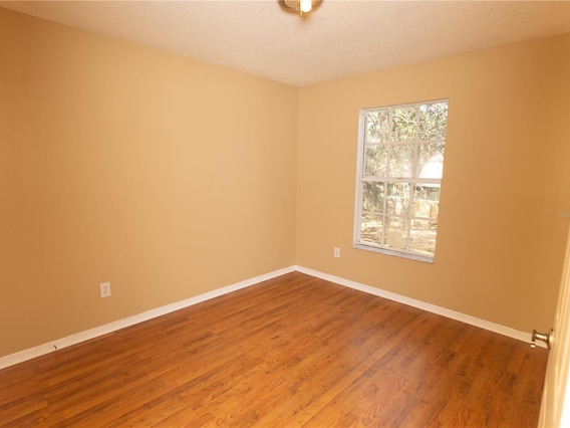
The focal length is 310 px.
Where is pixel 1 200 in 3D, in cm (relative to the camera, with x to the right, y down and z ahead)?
(-189, -9, 202)

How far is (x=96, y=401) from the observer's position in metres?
1.83

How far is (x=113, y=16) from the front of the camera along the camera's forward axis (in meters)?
2.08

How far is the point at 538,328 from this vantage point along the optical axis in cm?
259

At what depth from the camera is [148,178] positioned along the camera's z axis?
107 inches

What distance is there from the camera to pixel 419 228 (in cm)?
328

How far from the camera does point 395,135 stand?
3.38m

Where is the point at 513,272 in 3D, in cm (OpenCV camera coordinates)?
(188, 48, 268)

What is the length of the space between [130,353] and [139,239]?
0.92m

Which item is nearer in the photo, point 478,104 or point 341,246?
point 478,104

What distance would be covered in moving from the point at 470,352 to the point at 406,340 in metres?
0.45

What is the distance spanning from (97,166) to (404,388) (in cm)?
273

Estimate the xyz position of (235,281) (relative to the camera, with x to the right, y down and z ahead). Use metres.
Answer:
(-0.58, 0.78, 3.60)

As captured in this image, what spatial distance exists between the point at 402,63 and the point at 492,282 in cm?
215

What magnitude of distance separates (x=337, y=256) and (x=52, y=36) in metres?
3.35

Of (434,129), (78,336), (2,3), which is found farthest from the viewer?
(434,129)

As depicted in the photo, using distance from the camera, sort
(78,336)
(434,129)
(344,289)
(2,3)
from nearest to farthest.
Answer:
(2,3), (78,336), (434,129), (344,289)

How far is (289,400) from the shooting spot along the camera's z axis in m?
1.91

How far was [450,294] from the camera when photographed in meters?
3.04

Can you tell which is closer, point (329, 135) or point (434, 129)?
point (434, 129)

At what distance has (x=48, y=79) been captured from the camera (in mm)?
2130

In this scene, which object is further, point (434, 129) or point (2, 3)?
point (434, 129)

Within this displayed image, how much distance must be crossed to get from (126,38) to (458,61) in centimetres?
279
